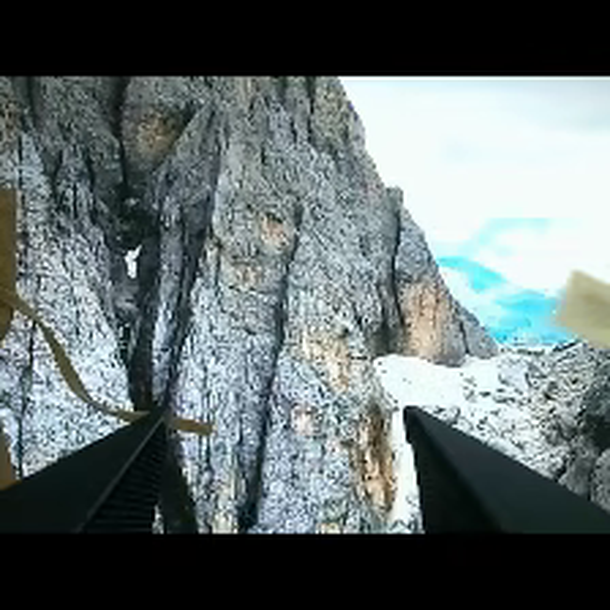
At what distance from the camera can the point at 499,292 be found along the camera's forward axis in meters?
0.577

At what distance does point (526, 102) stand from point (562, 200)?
4.27 inches

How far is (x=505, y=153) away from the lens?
2.038ft

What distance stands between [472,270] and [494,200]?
0.076 metres

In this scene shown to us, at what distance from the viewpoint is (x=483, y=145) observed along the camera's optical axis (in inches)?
24.54

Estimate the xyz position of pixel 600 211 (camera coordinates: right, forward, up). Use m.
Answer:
(0.292, 0.603, 0.097)

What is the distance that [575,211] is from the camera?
1.979ft

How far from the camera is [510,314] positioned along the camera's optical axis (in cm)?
56.9

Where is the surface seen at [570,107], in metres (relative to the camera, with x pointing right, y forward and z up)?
(0.279, 0.637, 0.203)

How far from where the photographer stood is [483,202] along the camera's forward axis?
1.987ft

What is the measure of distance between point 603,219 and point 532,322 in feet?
0.416

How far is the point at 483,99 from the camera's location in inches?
25.09

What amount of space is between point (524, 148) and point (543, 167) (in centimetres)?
2.6

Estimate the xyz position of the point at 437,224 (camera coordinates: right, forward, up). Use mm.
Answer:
(140, 599, 83)

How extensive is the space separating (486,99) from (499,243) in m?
0.152

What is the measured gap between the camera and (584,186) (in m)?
0.611

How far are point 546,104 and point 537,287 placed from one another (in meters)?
0.192

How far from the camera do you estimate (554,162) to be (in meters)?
0.619
